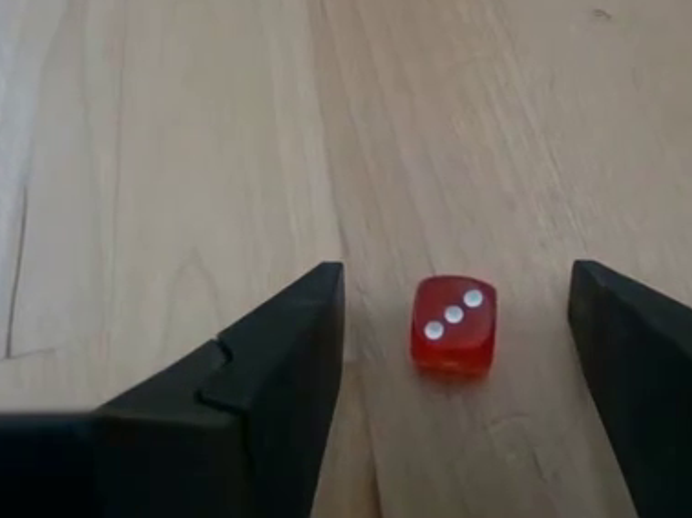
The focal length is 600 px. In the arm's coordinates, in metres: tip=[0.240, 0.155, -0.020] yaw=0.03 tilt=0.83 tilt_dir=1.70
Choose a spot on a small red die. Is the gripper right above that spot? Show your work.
Small red die: at (453, 323)
Where the gripper would land: (467, 287)
Offset right in the image ~ -0.003 m
Offset up in the image ~ -0.008 m
Image right, in the arm's axes = (cos(yaw), sin(yaw)) = (cos(0.03), sin(0.03)) = (1.000, 0.030)
Image up, in the arm's axes = (-sin(yaw), cos(yaw)) = (-0.030, 1.000)
Move = offset right * image right + offset up * image up = -0.003 * (1.000, 0.030) + (-0.008) * (-0.030, 1.000) = (-0.003, -0.008) m
Target = tip + move = (0.240, 0.155) + (-0.003, -0.008) = (0.237, 0.147) m
Length of the move = sqrt((-0.003)**2 + (-0.008)**2) = 0.009 m
Lined up (within 0.02 m)? 0.009 < 0.02, so yes
